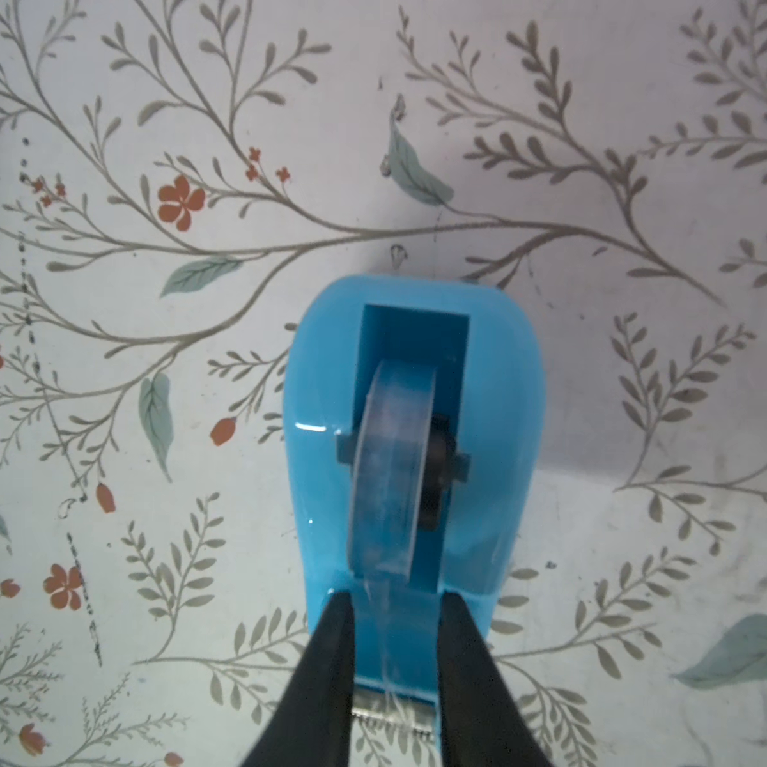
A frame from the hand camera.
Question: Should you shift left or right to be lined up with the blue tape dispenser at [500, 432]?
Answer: right

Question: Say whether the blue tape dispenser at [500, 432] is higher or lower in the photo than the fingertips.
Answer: higher

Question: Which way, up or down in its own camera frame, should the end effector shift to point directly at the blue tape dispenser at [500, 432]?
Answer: up

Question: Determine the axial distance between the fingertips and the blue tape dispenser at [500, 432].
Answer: 0.8 cm

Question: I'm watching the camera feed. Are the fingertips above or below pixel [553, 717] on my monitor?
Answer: above

